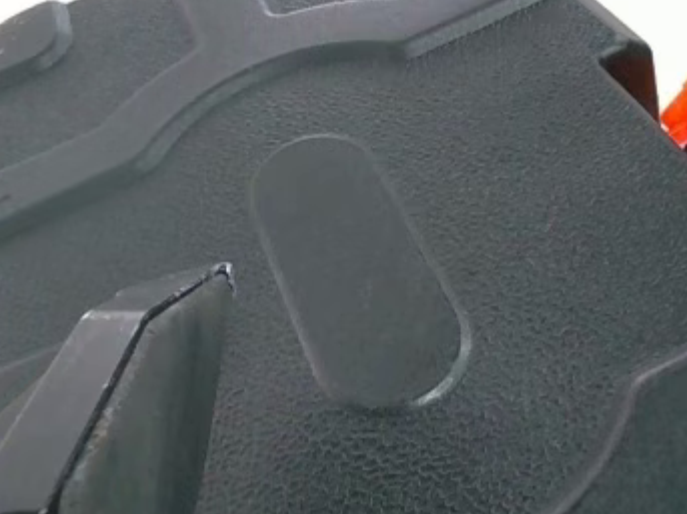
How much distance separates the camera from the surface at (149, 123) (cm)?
Somewhere near 15.7 cm.
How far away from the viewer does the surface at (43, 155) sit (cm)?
Somewhere near 16.1 cm.
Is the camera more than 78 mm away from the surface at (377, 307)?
yes
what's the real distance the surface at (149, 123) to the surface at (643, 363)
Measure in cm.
10.3 cm
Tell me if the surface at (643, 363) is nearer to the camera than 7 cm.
no
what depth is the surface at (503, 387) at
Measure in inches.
The surface at (503, 387) sits about 4.1 in away.
